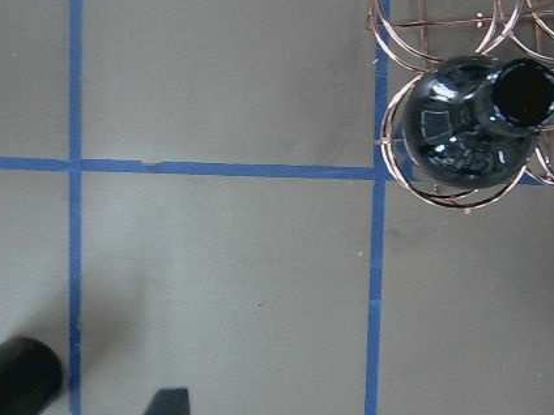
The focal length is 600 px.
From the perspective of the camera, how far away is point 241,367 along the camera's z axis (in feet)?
1.650

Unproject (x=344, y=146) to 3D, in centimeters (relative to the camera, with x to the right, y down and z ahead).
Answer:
(5.3, -4.8, 47.0)

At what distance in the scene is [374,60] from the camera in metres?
0.459

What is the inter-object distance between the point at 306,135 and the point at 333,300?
0.134 meters

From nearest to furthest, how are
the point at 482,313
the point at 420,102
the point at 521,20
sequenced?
the point at 420,102
the point at 521,20
the point at 482,313

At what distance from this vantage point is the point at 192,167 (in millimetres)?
488

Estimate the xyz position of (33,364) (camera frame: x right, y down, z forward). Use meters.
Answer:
(-0.188, 0.121, 0.493)

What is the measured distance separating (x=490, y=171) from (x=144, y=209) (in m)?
0.293

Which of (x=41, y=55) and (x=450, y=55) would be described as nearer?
(x=450, y=55)

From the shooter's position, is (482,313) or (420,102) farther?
(482,313)

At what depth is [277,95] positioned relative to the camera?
472mm

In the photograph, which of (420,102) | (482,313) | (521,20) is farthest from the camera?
(482,313)

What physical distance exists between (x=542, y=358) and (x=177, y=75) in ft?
1.202

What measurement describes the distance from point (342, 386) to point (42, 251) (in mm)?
268

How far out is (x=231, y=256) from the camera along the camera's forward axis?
49.3 cm

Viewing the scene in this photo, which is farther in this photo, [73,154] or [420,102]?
[73,154]

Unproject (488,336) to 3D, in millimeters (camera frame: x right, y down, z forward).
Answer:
(167, 102, 474)

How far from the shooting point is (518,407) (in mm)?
478

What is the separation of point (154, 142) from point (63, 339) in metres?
0.181

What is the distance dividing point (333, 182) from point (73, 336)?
0.249 metres

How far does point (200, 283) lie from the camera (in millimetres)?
499

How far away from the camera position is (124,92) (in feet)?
1.597

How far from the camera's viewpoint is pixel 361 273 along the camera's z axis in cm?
48.1
